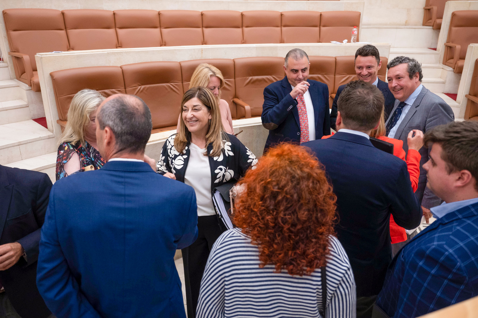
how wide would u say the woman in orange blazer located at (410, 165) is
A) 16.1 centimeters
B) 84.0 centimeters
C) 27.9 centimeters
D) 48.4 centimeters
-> D
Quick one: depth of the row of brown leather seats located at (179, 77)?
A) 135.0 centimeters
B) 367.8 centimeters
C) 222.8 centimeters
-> B
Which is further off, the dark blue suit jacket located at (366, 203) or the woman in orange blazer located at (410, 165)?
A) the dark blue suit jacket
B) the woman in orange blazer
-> B
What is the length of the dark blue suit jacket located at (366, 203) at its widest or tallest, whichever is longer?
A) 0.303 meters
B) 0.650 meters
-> B
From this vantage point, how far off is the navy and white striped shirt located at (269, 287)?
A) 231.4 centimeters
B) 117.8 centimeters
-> B
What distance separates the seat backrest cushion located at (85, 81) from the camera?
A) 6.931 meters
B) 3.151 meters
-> B
